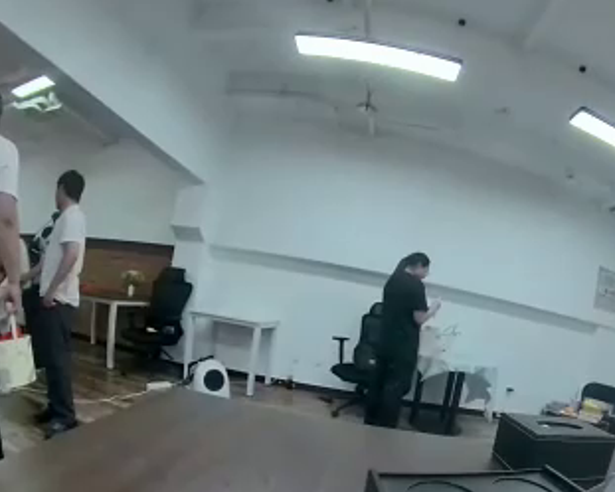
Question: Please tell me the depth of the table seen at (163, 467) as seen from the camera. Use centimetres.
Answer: 37.5

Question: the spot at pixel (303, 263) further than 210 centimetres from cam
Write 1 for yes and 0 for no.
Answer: 1

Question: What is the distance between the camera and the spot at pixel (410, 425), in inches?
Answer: 97.5

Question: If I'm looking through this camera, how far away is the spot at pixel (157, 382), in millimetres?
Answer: 3029

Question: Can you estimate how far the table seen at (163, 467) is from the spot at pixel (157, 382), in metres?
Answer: 3.174

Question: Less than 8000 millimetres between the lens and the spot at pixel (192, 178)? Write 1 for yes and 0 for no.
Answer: 1

